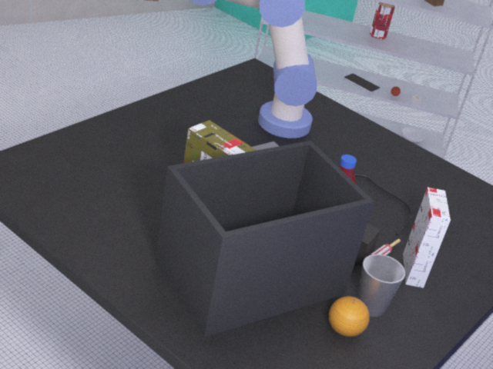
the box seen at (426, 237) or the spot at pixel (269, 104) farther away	spot at pixel (269, 104)
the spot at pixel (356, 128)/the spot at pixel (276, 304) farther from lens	spot at pixel (356, 128)
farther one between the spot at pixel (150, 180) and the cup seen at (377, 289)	spot at pixel (150, 180)
